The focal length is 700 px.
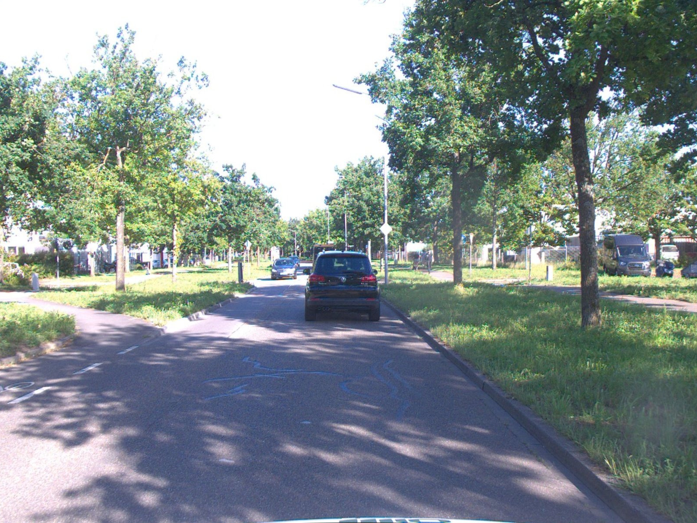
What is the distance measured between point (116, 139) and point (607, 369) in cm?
2210

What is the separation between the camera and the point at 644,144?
30.7m

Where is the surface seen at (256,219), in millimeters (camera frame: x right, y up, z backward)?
(-8428, 3620, -64471)

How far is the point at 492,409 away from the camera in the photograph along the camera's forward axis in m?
7.23

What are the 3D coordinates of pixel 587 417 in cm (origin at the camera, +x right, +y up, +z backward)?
(208, -130, -611)

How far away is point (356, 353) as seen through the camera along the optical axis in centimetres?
1138

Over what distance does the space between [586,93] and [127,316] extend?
1241 centimetres

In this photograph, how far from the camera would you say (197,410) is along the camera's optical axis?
710 centimetres

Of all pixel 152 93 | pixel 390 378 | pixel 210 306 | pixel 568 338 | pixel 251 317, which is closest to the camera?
pixel 390 378

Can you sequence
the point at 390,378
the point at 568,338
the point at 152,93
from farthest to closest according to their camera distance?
the point at 152,93, the point at 568,338, the point at 390,378

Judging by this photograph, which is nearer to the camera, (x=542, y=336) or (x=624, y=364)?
(x=624, y=364)

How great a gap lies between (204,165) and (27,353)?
23.9 metres

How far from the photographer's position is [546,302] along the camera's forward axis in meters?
18.0

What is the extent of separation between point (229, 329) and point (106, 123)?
12.8m

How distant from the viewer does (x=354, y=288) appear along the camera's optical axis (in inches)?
635

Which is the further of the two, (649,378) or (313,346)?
(313,346)

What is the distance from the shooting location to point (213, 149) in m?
35.2

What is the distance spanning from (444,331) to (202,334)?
5.06m

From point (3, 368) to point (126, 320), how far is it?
5.94 m

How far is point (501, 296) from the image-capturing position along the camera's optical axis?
2039 cm

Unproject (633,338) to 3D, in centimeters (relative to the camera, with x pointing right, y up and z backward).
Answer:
(425, -110, -1046)

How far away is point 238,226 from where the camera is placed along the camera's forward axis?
200 ft
